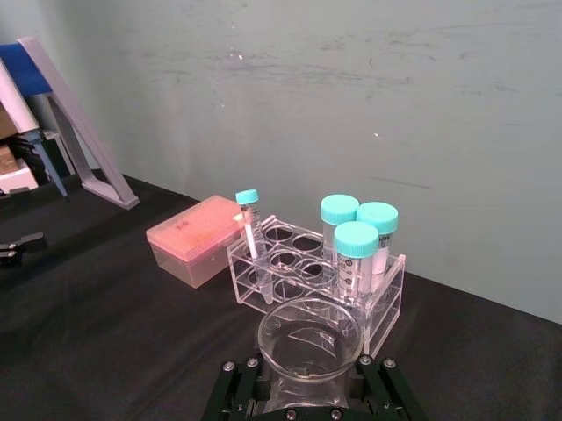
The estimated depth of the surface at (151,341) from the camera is thirty-five centimetres.
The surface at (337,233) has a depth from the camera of twenty-seven centimetres.
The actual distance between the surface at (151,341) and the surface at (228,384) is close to twenty-six centimetres.
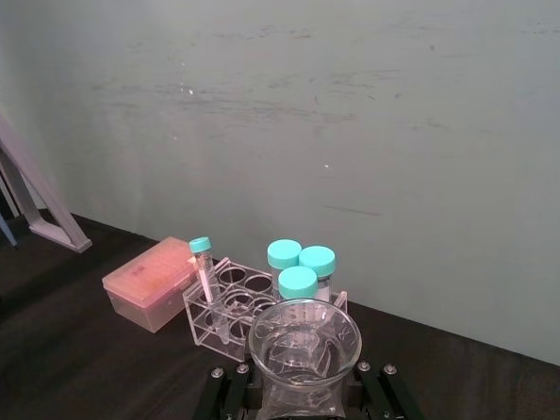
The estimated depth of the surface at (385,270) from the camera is seventy-eight centimetres.
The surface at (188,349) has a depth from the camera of forty-two centimetres.
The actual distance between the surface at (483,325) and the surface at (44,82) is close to one hundred thirty-three centimetres.
